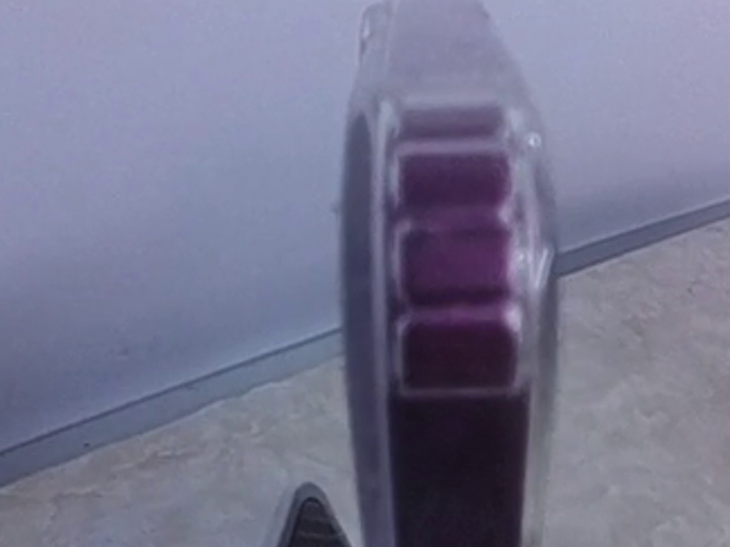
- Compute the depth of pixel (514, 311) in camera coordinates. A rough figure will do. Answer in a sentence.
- From the look of it, pixel (514, 311) is 44 mm from the camera.
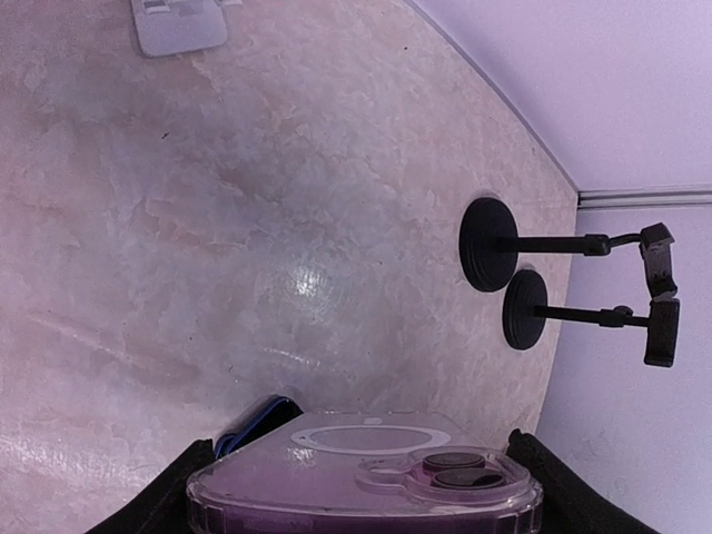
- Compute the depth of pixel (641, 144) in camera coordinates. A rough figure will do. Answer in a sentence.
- From the look of it, pixel (641, 144) is 489 mm from the camera.
